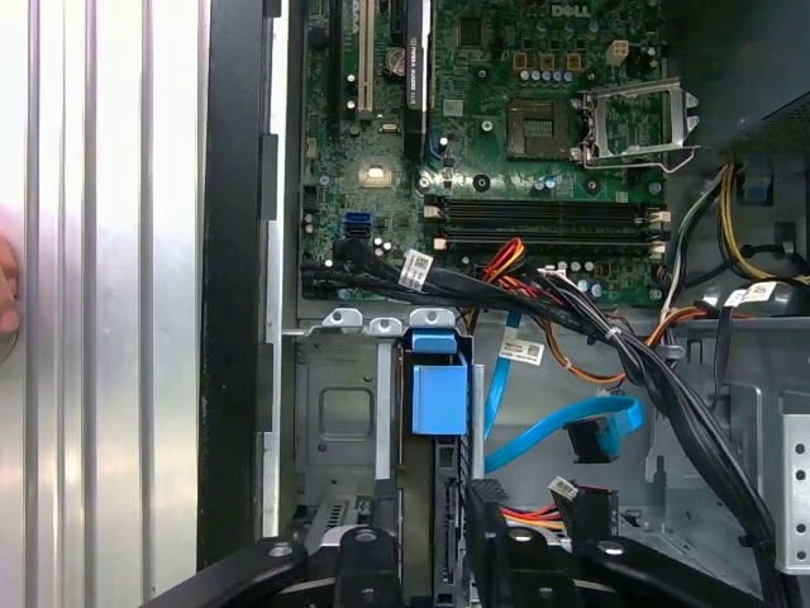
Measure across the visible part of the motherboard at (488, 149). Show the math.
Real span: about 22.2 cm
Endpoints: (304, 145), (645, 154)
Span in pixels = sqrt((645 - 304)^2 + (154 - 145)^2) = 341 px
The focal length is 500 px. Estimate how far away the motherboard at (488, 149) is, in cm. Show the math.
Distance = focal length * real span / span in pixels = 500 * 22.2 / 341 = 32.6 cm
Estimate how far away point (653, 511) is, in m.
0.344
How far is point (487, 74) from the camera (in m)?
0.339
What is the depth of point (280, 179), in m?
0.183
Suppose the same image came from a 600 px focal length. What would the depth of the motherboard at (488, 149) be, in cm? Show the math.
Distance = focal length * real span / span in pixels = 600 * 22.2 / 341 = 39.1 cm
